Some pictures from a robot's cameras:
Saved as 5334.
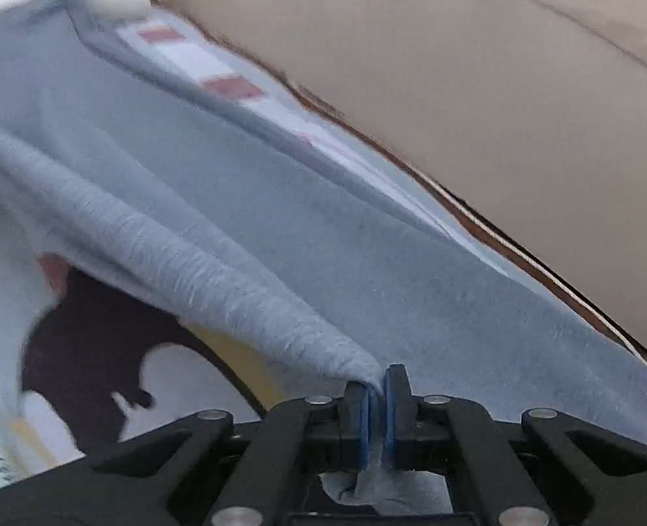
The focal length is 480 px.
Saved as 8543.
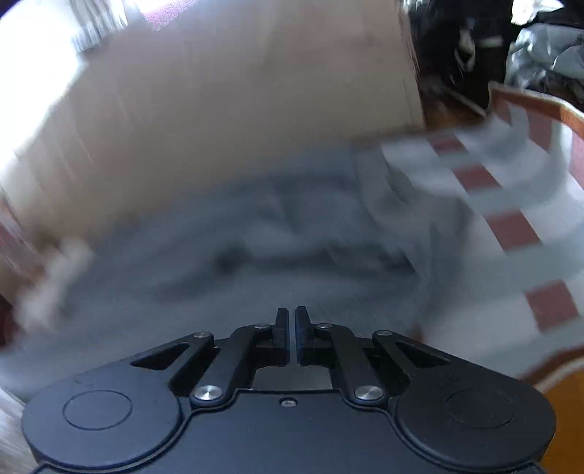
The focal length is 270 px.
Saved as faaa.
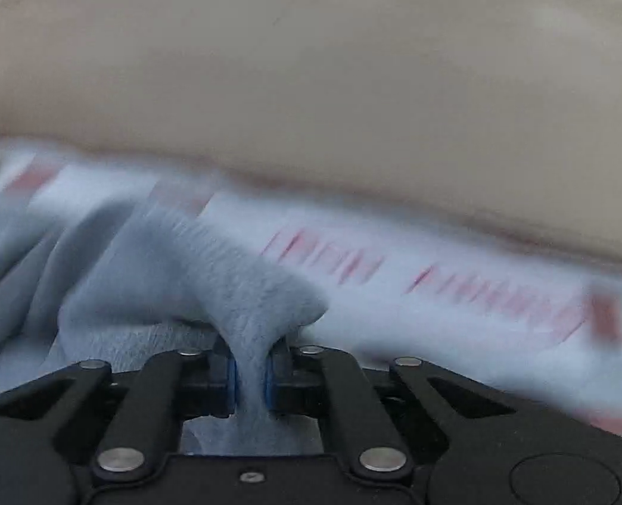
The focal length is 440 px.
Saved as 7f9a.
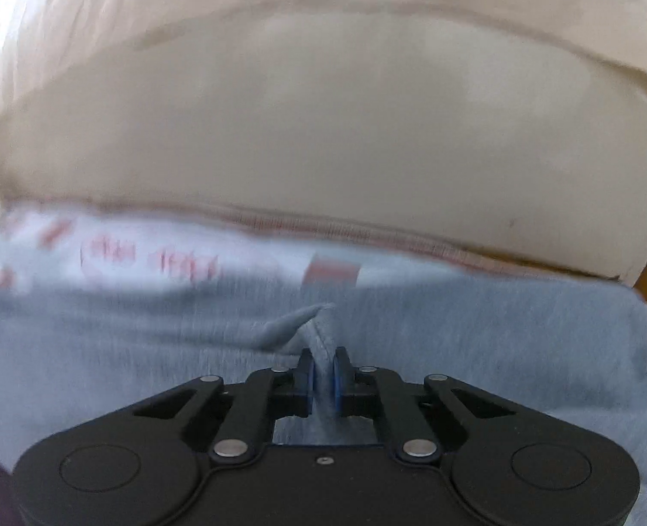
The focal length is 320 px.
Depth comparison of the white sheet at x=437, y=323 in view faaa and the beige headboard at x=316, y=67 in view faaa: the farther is the beige headboard.
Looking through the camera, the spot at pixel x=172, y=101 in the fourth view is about 11.5 inches away.
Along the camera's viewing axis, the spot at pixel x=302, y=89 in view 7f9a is 10.3 inches out.
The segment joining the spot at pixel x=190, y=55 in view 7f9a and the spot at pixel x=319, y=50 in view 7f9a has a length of 5.4 inches.
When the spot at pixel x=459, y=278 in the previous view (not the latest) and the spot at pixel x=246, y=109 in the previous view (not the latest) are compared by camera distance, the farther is the spot at pixel x=246, y=109 in the previous view (not the latest).
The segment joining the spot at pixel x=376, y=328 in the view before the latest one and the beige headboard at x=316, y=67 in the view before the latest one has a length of 9.2 inches.
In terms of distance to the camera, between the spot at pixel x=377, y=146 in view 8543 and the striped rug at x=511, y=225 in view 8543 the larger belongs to the spot at pixel x=377, y=146 in view 8543.
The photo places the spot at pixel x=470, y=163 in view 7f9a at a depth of 10.5 inches.
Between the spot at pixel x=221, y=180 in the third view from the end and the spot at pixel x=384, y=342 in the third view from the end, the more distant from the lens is the spot at pixel x=221, y=180 in the third view from the end.
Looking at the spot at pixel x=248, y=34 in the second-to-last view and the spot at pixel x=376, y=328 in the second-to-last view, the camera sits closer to the spot at pixel x=376, y=328 in the second-to-last view.
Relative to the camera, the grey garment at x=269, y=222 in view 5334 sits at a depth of 15.8 inches.
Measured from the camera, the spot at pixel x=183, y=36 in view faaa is 15.5 inches away.
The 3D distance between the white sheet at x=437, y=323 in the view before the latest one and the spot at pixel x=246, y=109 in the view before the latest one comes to 10.9 inches.
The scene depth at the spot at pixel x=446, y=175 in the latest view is 11.1 inches.
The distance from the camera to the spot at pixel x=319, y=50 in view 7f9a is 9.3 inches.
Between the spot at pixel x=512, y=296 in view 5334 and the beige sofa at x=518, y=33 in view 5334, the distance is 9.7 inches.
